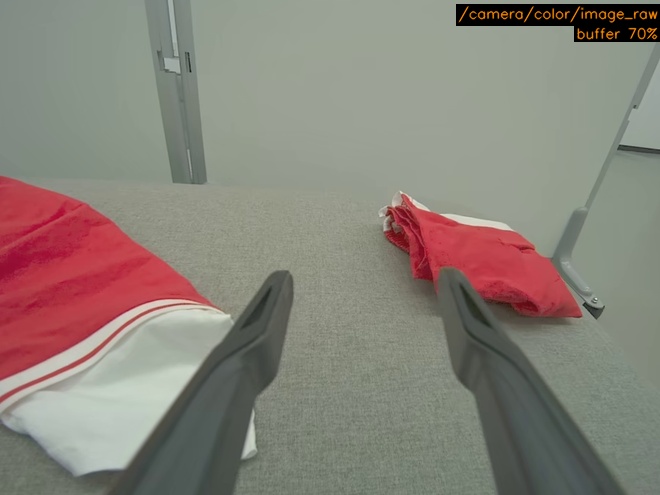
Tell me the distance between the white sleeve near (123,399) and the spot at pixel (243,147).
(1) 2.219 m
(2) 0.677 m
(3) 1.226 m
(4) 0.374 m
2
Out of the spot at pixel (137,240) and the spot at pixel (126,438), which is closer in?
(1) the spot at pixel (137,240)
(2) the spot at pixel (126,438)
2
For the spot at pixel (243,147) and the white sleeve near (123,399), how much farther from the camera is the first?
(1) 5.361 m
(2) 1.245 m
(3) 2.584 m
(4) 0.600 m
4
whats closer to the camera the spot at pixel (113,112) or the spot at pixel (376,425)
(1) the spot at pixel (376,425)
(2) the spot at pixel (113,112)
1
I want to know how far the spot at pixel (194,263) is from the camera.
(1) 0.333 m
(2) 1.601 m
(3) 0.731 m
1
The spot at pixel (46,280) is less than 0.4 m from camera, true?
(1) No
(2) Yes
2
